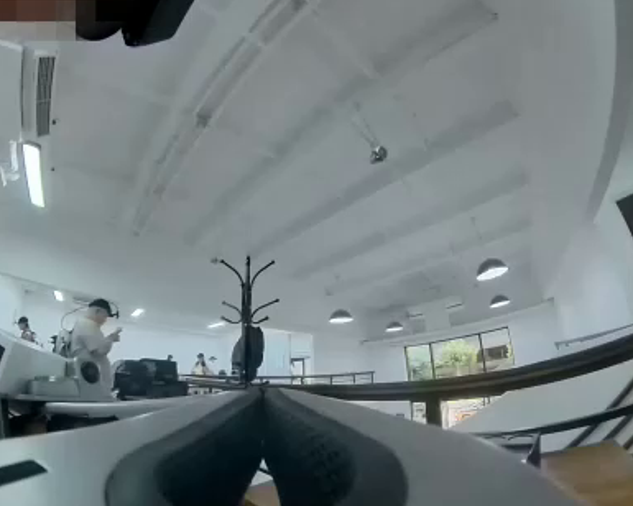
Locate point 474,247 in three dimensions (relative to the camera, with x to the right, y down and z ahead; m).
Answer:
(4.199, -0.187, 6.362)

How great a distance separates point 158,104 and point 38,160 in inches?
69.73

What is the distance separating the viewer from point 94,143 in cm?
270.2

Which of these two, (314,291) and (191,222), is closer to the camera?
(191,222)

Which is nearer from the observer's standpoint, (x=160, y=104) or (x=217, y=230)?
(x=160, y=104)

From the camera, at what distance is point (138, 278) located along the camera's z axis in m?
5.044

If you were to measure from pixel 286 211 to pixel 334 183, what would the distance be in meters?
1.225

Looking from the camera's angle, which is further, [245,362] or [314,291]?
[314,291]

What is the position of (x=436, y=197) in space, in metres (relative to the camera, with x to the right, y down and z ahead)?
(2.617, -1.188, 5.327)

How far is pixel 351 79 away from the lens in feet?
9.827

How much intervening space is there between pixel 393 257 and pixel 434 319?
303.4cm

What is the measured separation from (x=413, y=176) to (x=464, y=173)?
3.490ft

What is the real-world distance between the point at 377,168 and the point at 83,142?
4998 mm

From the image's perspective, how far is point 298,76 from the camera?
2.850 meters

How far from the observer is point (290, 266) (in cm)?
756.3

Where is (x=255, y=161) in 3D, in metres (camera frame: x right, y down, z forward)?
(-0.987, -1.570, 4.023)

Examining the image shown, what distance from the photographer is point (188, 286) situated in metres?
5.820

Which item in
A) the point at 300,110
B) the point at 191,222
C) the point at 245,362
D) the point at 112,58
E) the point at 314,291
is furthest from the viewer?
the point at 314,291

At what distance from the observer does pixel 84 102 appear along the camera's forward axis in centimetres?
214.4

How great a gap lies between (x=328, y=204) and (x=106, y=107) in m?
4.309

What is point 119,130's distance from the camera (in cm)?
268.8

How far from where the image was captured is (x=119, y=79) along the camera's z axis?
211.0 cm

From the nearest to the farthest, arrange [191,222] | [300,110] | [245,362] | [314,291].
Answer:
[245,362]
[300,110]
[191,222]
[314,291]
